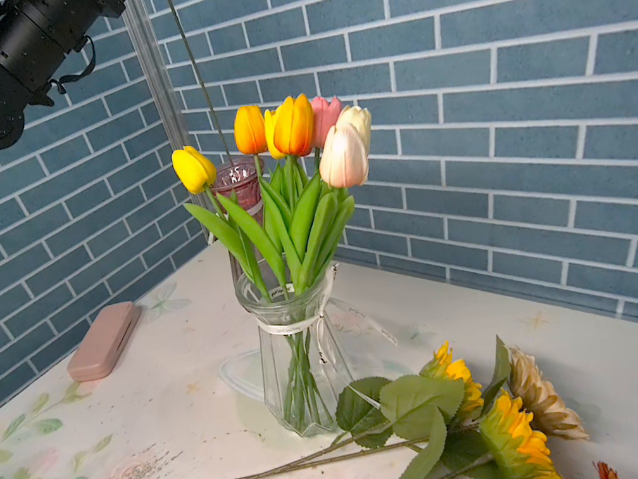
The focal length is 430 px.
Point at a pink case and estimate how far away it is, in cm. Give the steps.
Location: (99, 352)
Edge pixels: (81, 381), (130, 302)
Apparent size = √((130 − 81)² + (381 − 302)²) = 93 px
True size ≈ 15.6 cm
Depth = focal length × true size / apparent size = 430 × 15.6 / 93 = 72.1 cm
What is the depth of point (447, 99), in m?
0.531
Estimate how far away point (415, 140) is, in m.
0.587
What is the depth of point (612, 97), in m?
0.432
